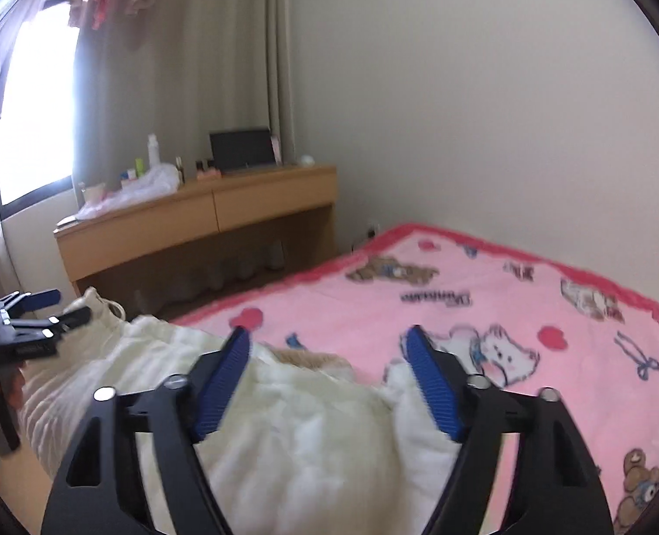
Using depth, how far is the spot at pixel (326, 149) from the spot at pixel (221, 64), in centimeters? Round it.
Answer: Just about 97 centimeters.
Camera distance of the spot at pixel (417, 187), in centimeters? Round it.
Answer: I'd estimate 122 centimeters.
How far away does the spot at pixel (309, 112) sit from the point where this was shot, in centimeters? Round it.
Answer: That's 164 centimeters.
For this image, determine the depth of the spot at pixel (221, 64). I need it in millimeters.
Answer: 1300 millimeters from the camera.
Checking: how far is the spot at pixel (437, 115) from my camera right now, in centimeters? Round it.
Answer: I'd estimate 99 centimeters.
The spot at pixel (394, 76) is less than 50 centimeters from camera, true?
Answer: No
